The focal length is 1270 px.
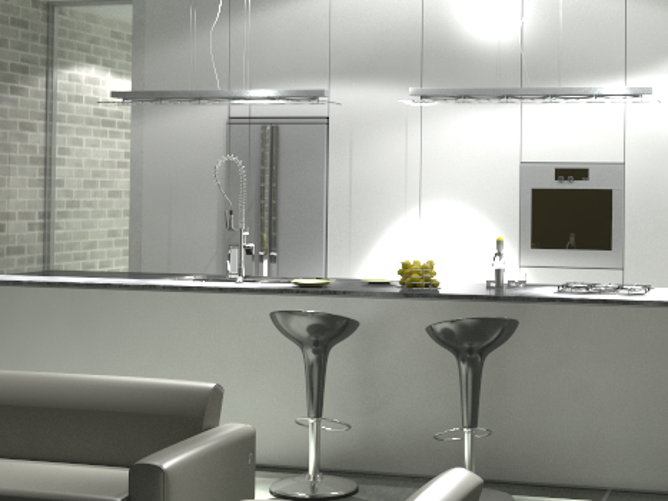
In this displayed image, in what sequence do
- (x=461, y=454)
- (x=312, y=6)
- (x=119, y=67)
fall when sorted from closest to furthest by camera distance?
(x=461, y=454)
(x=312, y=6)
(x=119, y=67)

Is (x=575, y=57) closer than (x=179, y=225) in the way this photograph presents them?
Yes

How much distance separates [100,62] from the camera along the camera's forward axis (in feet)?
33.5

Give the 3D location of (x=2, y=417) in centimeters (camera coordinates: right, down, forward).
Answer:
(-139, 70, 560)

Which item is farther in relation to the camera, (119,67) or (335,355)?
(119,67)

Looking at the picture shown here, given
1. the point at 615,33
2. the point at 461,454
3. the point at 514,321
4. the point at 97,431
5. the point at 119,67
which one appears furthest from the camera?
the point at 119,67

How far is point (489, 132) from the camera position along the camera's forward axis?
8.51 meters

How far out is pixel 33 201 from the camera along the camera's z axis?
10.3m

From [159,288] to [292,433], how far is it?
111 cm

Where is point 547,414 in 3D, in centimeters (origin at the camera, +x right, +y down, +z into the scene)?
(110, 85, 654)

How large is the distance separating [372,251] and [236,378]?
78.9 inches

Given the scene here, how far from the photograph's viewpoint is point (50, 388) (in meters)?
5.59

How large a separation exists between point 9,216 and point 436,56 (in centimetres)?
360

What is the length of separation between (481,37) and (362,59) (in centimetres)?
86

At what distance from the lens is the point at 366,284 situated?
24.2 feet

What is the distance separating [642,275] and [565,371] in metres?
1.94

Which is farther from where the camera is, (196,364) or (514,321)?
(196,364)

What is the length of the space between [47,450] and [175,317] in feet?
5.97

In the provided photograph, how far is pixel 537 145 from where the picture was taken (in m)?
8.40

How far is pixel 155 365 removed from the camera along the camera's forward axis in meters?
7.28

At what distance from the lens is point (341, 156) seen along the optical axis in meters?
8.87

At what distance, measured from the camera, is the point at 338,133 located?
8.88 meters

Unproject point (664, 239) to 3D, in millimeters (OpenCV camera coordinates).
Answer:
(2157, -65, 8141)
